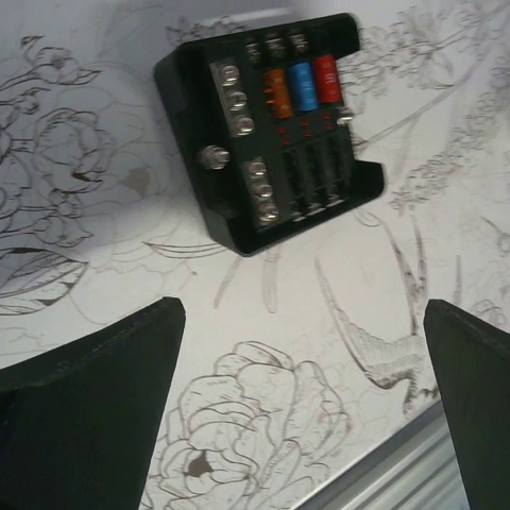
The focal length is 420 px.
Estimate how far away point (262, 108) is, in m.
0.177
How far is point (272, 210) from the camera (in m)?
0.188
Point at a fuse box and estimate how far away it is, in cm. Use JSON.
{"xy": [258, 112], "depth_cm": 17.6}
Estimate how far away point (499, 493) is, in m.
0.094
